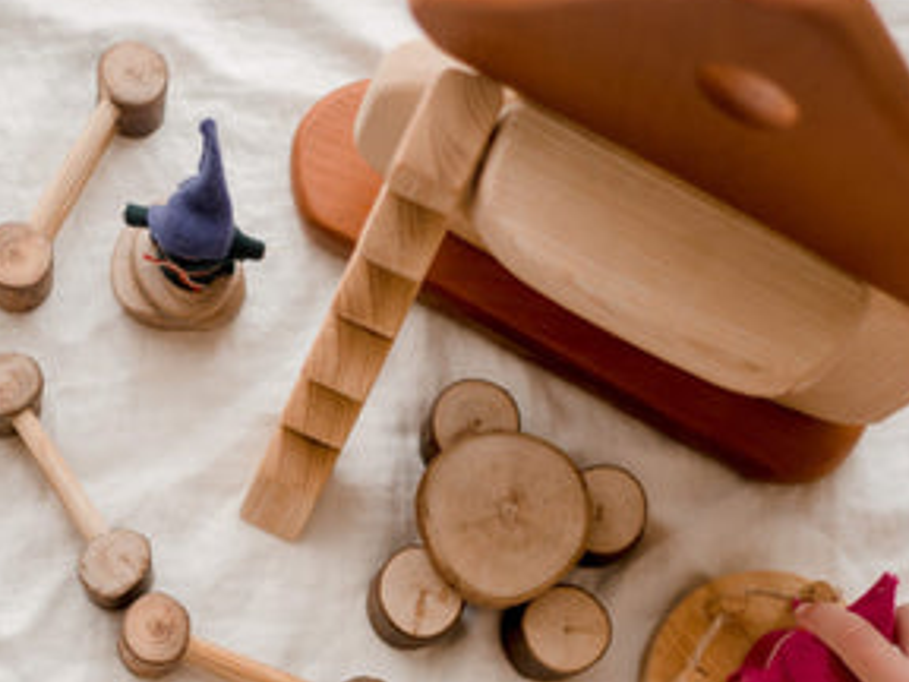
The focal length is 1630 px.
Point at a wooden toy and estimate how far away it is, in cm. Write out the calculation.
Position in the image: (374, 295)
Opposite edges: (266, 528), (475, 80)
Size in pixels = √((475 − 266)² + (528 − 80)²) = 494 px
True size ≈ 15.9 cm
Depth = focal length × true size / size in pixels = 1630 × 15.9 / 494 = 52.5 cm
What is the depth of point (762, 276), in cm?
48.0
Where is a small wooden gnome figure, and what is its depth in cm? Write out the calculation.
Position in the image: (184, 251)
Opposite edges: (159, 326), (213, 121)
Size in pixels = √((213 − 159)² + (326 − 121)²) = 212 px
True size ≈ 7.5 cm
Depth = focal length × true size / size in pixels = 1630 × 7.5 / 212 = 57.7 cm
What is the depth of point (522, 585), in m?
0.56
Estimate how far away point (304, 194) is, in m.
0.62
